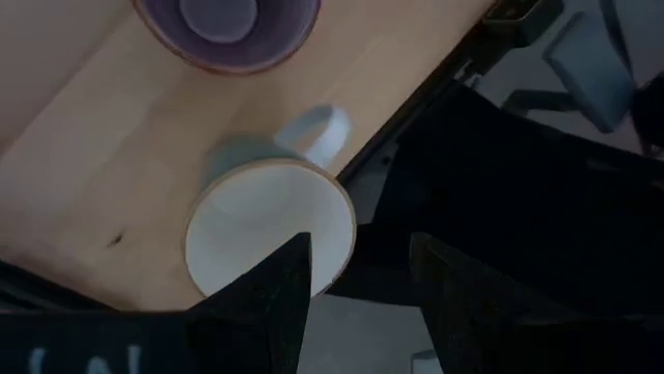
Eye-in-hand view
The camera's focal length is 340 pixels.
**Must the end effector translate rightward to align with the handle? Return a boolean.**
False

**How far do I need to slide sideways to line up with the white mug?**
Left by 1.8 inches.

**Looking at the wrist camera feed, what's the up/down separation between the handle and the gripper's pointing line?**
Up by 0.7 inches.

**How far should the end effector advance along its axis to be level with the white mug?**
Approximately 2.9 inches.

